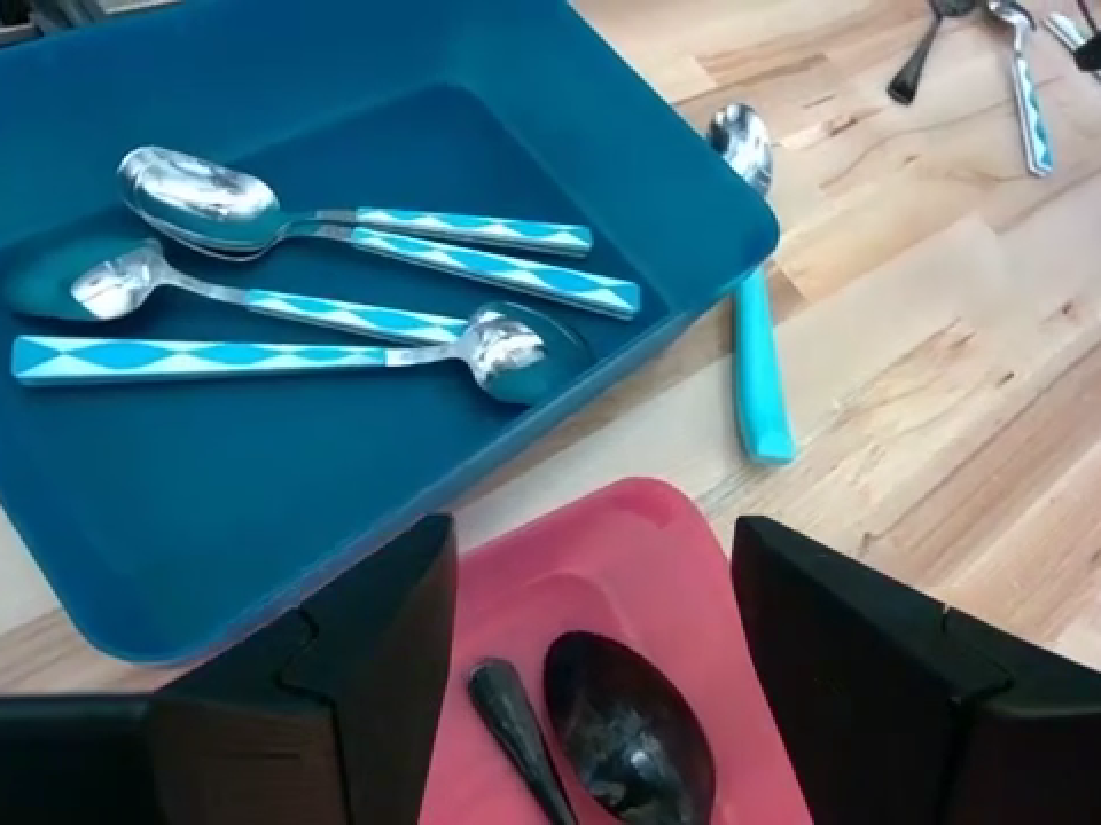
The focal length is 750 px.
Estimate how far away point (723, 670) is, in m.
0.263
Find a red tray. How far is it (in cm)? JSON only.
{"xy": [615, 571], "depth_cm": 27.1}
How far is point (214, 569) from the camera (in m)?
0.239
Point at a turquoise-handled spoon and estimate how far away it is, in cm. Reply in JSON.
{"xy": [90, 283], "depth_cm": 25.6}
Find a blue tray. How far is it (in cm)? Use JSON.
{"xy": [196, 493], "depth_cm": 24.8}
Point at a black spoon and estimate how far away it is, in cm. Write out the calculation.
Location: (625, 723)
Edge pixels: (571, 763), (684, 703)
Size in pixels = sqrt((684 - 571)^2 + (763 - 703)^2) = 128 px
Real size: about 4.2 cm
Distance = focal length * real size / size in pixels = 750 * 4.2 / 128 = 24.6 cm
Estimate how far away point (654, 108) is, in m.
0.290
